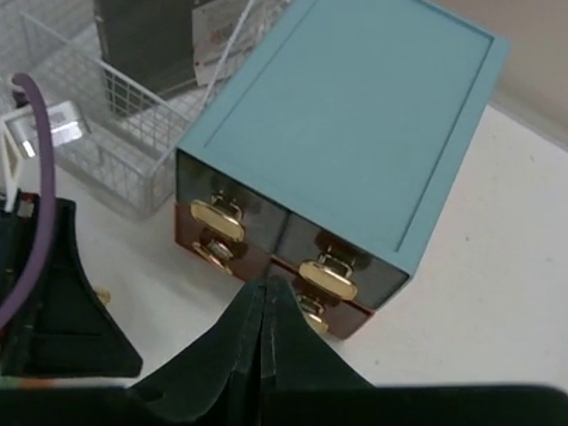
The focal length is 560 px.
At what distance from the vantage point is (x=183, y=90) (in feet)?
1.77

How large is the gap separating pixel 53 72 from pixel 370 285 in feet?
1.21

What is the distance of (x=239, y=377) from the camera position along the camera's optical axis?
0.266ft

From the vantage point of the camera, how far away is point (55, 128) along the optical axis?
0.32 metres

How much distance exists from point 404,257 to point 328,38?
0.577ft

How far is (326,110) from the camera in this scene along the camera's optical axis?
0.37 metres

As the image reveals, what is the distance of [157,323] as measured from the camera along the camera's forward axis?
0.43m

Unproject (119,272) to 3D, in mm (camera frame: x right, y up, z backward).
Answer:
(-131, -48, -444)

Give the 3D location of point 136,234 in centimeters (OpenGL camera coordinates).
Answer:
(-12.2, -1.8, -46.2)

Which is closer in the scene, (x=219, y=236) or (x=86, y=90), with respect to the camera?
(x=219, y=236)

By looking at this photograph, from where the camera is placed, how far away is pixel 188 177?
0.36m

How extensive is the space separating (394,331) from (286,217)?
0.18 meters

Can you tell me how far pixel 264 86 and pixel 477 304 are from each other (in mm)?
274

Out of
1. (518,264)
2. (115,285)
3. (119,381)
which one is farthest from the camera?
(518,264)

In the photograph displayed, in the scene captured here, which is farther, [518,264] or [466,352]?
[518,264]

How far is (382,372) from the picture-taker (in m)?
0.44

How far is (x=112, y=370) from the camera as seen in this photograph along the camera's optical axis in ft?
1.10

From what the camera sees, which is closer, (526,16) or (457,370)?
(457,370)

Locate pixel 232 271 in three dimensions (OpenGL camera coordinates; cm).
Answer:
(-4.2, -4.7, -44.6)

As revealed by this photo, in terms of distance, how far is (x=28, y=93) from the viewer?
298 millimetres

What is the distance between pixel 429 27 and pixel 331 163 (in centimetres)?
16.0

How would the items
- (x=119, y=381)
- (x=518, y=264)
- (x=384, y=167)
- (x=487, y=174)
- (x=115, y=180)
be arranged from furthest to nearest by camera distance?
(x=487, y=174) → (x=518, y=264) → (x=115, y=180) → (x=119, y=381) → (x=384, y=167)

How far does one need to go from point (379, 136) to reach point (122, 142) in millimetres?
247
